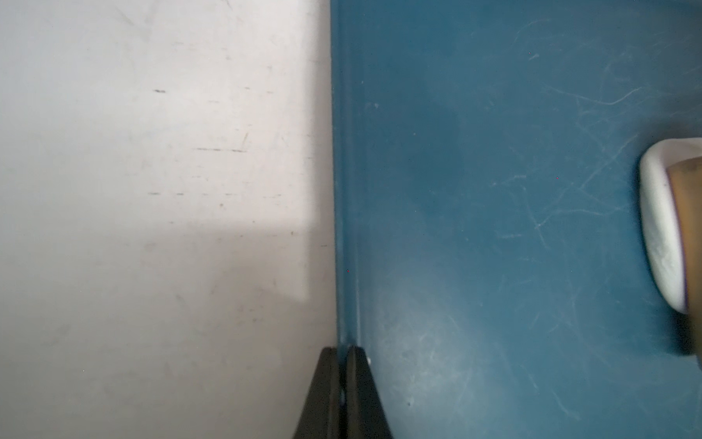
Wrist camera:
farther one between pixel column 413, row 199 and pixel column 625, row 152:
pixel column 625, row 152
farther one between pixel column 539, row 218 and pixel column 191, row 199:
pixel column 539, row 218
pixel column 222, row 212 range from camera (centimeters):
9
